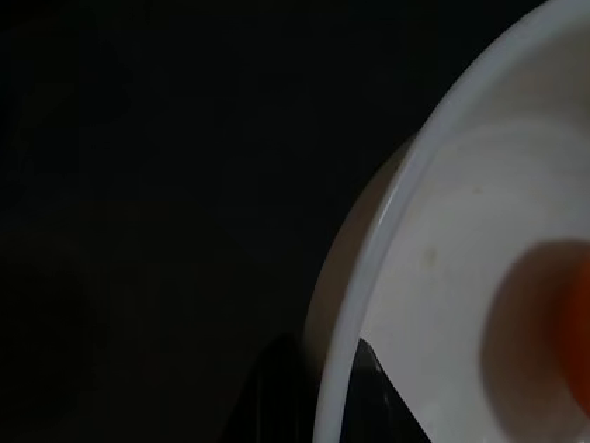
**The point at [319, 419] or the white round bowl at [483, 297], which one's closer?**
the point at [319, 419]

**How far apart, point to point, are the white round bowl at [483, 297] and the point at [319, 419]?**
around 8.1 cm

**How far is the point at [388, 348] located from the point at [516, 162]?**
around 5.4 cm

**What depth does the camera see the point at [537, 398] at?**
around 15.1 cm

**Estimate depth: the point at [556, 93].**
around 12.3 cm

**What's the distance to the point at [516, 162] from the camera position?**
around 13.6 cm

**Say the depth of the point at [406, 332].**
around 12.6 cm

